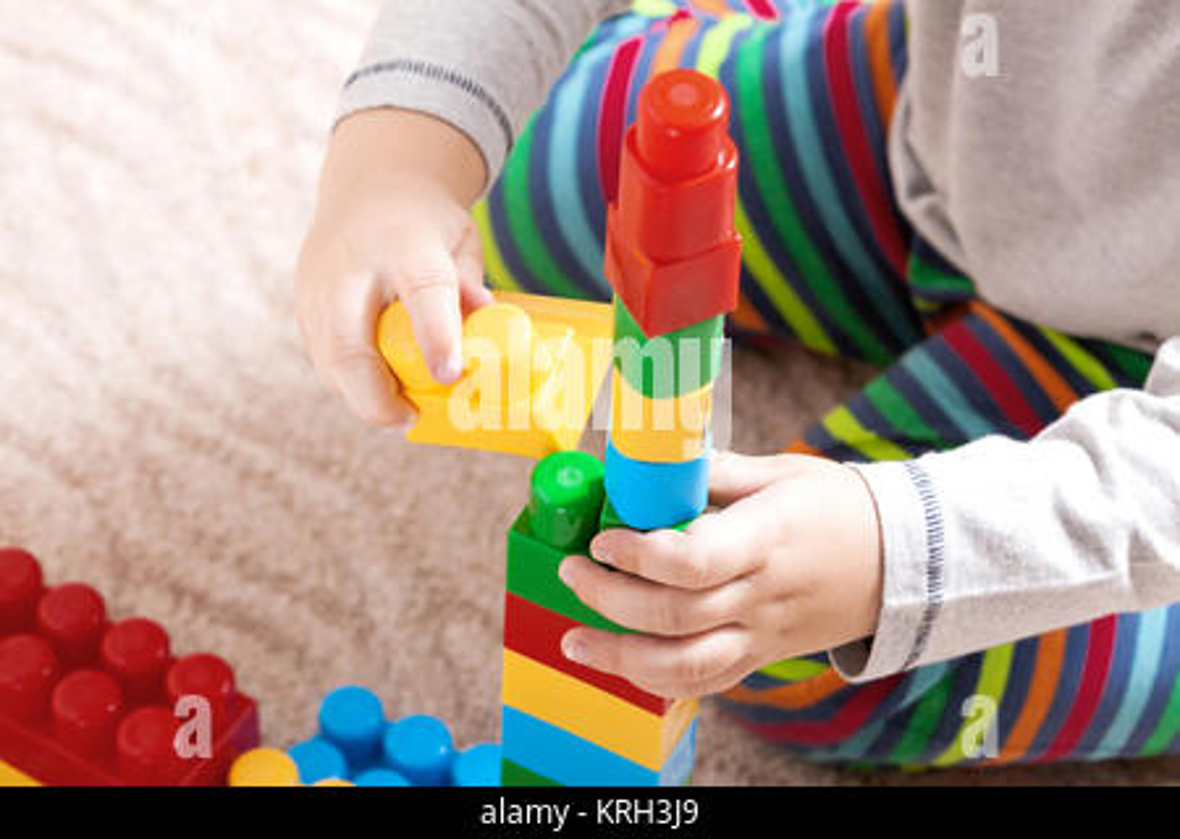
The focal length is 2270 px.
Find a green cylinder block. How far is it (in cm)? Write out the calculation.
Location: (667, 355)
Edge pixels: (614, 350), (719, 360)
Apparent size = √((719 - 614)² + (360 - 350)²) = 105 px
Real size ≈ 3.0 cm
Depth = focal length · real size / apparent size = 2270 · 3.0 / 105 = 64.9 cm
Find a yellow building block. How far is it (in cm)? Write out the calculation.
Location: (507, 373)
Edge pixels: (405, 391), (609, 357)
Apparent size = √((609 - 405)² + (391 - 357)²) = 207 px
Real size ≈ 6.7 cm
Depth = focal length · real size / apparent size = 2270 · 6.7 / 207 = 73.5 cm
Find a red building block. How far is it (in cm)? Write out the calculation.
Location: (675, 208)
Edge pixels: (669, 331), (685, 72)
Apparent size = √((685 - 669)² + (331 - 72)²) = 259 px
Real size ≈ 7.0 cm
Depth = focal length · real size / apparent size = 2270 · 7.0 / 259 = 61.4 cm
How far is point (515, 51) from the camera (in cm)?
86.7
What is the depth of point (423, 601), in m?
0.963
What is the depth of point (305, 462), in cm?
100.8
